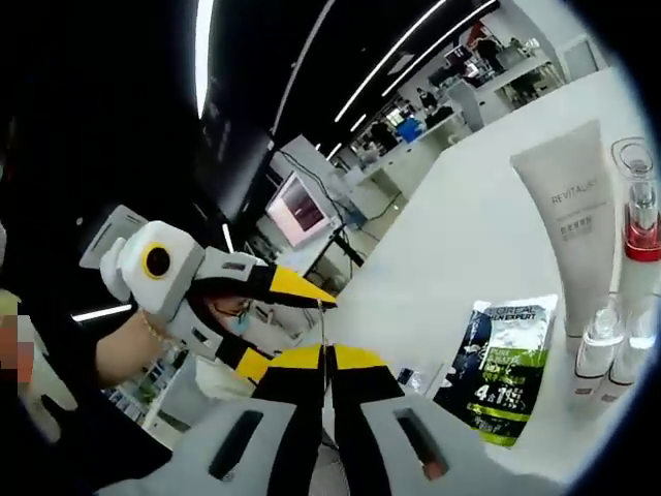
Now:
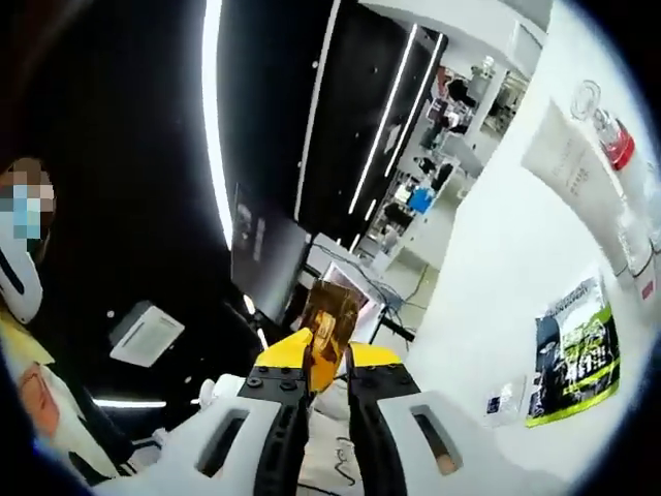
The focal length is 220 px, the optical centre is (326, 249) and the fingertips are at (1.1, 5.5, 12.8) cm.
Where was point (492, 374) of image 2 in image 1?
[412, 345]
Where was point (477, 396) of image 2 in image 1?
[395, 359]
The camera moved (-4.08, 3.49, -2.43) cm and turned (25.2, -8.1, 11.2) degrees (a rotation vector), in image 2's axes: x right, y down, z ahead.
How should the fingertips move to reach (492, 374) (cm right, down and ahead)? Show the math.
In image 1: (412, 345)
Lens distortion: too large to triangulate
Depth by eye ≈ 20.8 cm
Right of the camera ≈ 23.7 cm
Down from the camera ≈ 18.0 cm
Offset = (right, down, depth) − fingertips = (23.7, 18.0, 20.8) − (1.1, 5.5, 12.8) = (22.6, 12.5, 8.0) cm
Is that point where the fingertips would close? no
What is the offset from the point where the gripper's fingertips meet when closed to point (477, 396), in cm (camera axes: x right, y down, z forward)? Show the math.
In image 1: (395, 359)
Lens distortion: too large to triangulate
Depth by eye ≈ 20.3 cm
Right of the camera ≈ 21.5 cm
Down from the camera ≈ 21.0 cm
Offset = (right, down, depth) − fingertips = (21.5, 21.0, 20.3) − (1.1, 5.5, 12.8) = (20.4, 15.5, 7.5) cm
Is that point where the fingertips would close? no
